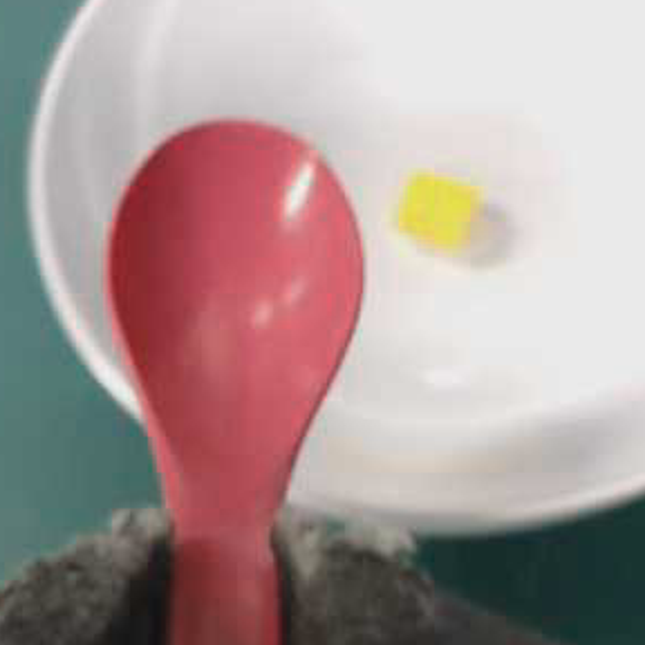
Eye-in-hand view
**Question:** From this photo, how wide is the yellow block (mm)?
**Answer:** About 16 mm, judging by the image.

